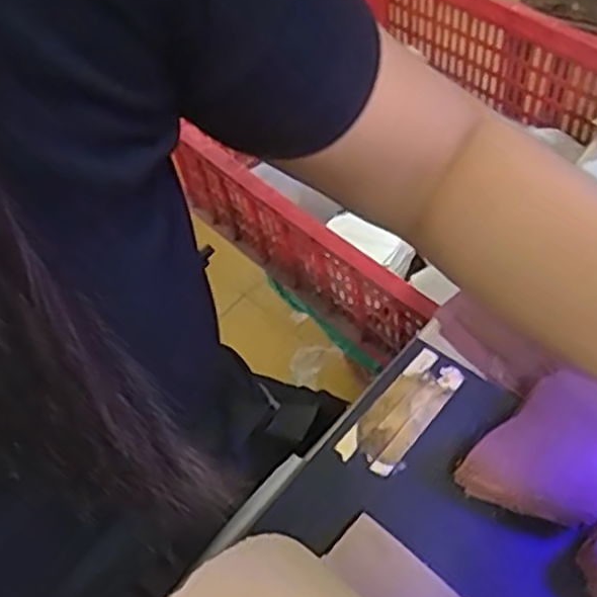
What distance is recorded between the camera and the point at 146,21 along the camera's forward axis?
0.214 meters

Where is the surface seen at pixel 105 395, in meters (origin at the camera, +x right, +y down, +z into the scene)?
(-0.056, 0.028, 0.220)

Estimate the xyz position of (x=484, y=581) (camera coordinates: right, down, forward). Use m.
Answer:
(0.088, 0.134, 0.352)

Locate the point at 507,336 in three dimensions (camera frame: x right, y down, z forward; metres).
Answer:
(0.126, 0.023, 0.448)

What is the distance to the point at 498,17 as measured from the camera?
0.930 m

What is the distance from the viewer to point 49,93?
0.212 m

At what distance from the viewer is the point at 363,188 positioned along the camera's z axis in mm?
342

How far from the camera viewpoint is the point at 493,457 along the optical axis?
0.370 meters

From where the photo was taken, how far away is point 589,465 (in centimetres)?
36.0

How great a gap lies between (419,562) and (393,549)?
14 millimetres

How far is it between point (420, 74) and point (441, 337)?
18.2 cm

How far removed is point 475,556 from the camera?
1.189ft

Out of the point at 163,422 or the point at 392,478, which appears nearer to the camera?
the point at 163,422

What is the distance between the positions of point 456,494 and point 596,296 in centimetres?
14.9

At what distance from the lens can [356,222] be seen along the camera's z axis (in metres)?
0.928

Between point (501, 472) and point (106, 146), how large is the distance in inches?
9.70

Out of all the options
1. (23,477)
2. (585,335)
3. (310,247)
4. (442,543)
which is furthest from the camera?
(310,247)

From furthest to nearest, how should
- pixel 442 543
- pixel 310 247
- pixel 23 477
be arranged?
1. pixel 310 247
2. pixel 442 543
3. pixel 23 477

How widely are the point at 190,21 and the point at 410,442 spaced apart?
0.845ft

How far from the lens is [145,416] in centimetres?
23.3

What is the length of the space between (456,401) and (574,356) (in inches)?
4.95

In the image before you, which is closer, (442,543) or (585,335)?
(585,335)

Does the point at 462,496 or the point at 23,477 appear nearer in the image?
the point at 23,477
